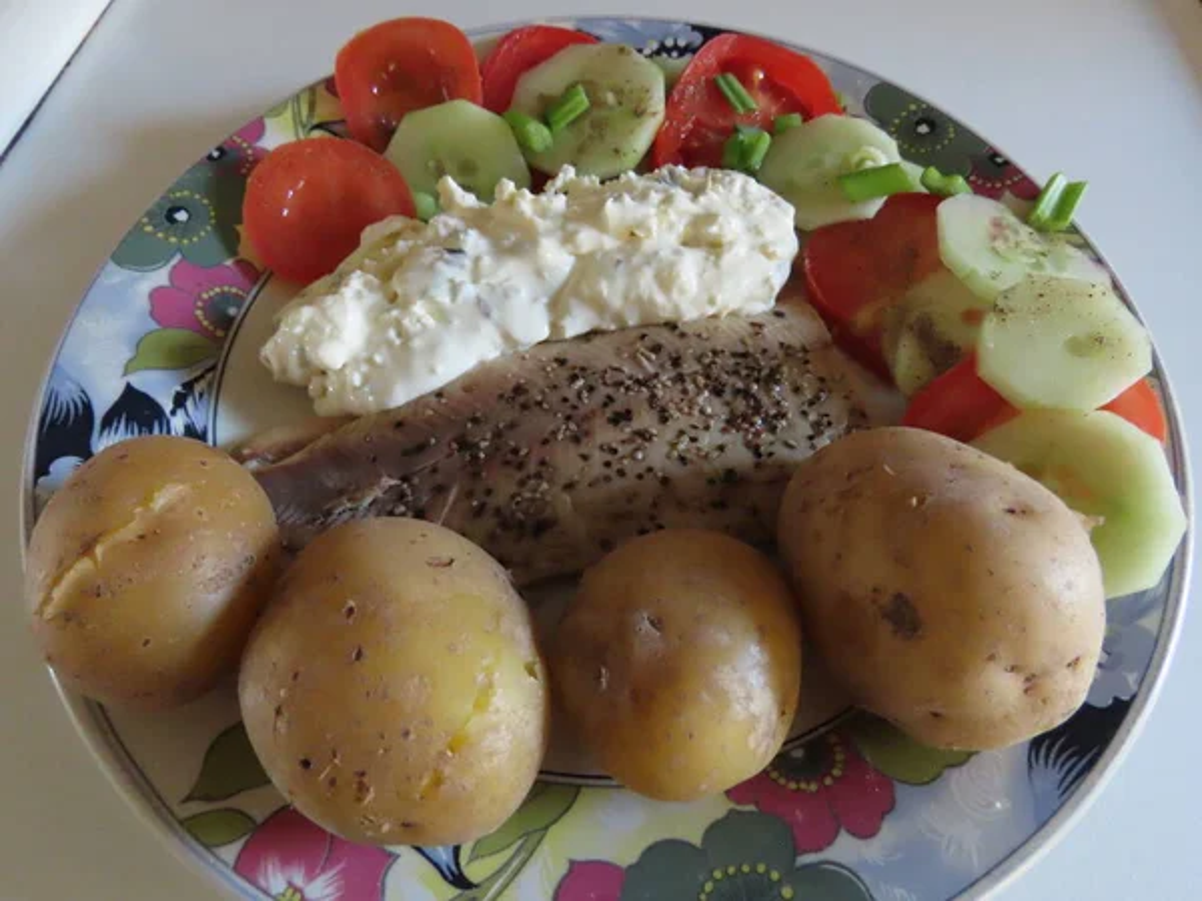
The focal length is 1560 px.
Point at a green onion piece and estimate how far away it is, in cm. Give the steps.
Location: (876, 183)
Endpoints: (840, 187), (908, 177)
Size in pixels = √((908 - 840)² + (187 - 177)²) = 69 px
Actual size ≈ 1.7 cm
Distance from the camera = focal length · actual size / size in pixels = 1560 · 1.7 / 69 = 38.4 cm
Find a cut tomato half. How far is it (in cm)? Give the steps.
Location: (718, 115)
Endpoints: (656, 137), (814, 63)
Size in pixels = √((814 - 656)² + (137 - 63)²) = 174 px
Actual size ≈ 4.7 cm
Distance from the camera = focal length · actual size / size in pixels = 1560 · 4.7 / 174 = 42.1 cm
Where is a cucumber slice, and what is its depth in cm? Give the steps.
Location: (1102, 487)
Endpoints: (1026, 411), (1170, 559)
Size in pixels = √((1170 - 1026)² + (559 - 411)²) = 206 px
Actual size ≈ 4.4 cm
Distance from the camera = focal length · actual size / size in pixels = 1560 · 4.4 / 206 = 33.3 cm
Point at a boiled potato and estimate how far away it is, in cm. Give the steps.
Location: (942, 585)
Endpoints: (806, 461), (1074, 709)
Size in pixels = √((1074 - 806)² + (709 - 461)²) = 365 px
Actual size ≈ 6.9 cm
Distance from the camera = focal length · actual size / size in pixels = 1560 · 6.9 / 365 = 29.5 cm
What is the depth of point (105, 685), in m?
0.293
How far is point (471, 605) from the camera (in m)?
0.289
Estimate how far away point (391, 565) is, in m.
0.290
